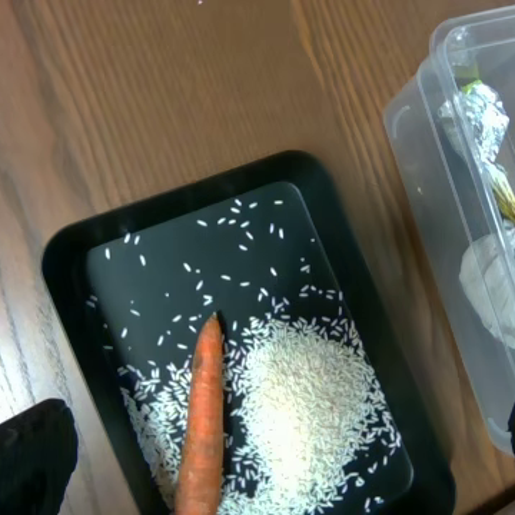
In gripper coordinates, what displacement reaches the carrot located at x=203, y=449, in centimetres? Measured from the fingertips in the gripper's frame, the carrot located at x=203, y=449 lies 5.3 centimetres to the left, 16.1 centimetres down and 13.5 centimetres forward.
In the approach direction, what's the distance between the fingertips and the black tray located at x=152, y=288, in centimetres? In the gripper's forward direction, the gap from the tips to the black tray located at x=152, y=288 measures 19.7 centimetres.
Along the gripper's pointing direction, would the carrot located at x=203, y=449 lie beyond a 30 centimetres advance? no
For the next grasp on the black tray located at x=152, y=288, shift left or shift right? For alignment with the black tray located at x=152, y=288, the direction of travel is left.
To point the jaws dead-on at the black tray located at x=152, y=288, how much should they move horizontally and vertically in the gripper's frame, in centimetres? The in-plane displacement from the gripper axis to the black tray located at x=152, y=288 amounts to 9.1 centimetres to the left and 8.2 centimetres down.
